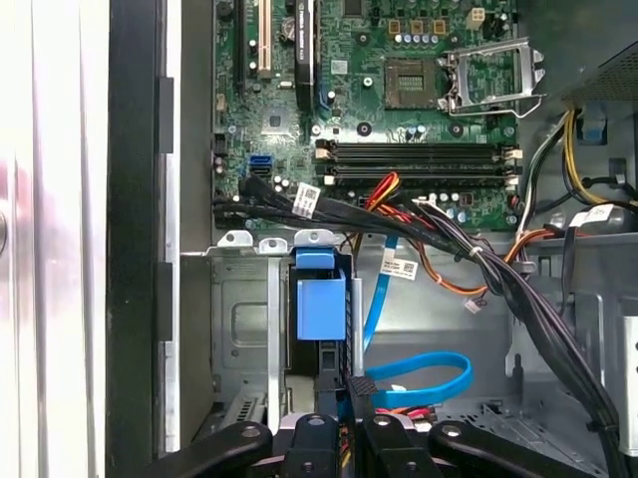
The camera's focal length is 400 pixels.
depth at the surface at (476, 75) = 12.6 inches.
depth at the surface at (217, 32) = 12.5 inches.
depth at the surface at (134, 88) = 6.1 inches.
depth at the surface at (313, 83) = 10.1 inches.
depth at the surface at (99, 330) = 12.8 inches.
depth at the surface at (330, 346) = 6.9 inches.
